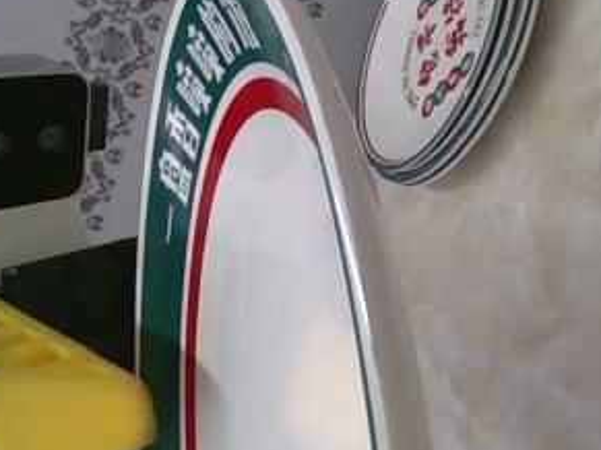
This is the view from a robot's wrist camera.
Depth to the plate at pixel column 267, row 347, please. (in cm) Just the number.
17.5
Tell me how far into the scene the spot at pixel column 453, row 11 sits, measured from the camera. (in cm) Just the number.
50.6
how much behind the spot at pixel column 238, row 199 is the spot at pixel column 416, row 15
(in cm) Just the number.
37.3
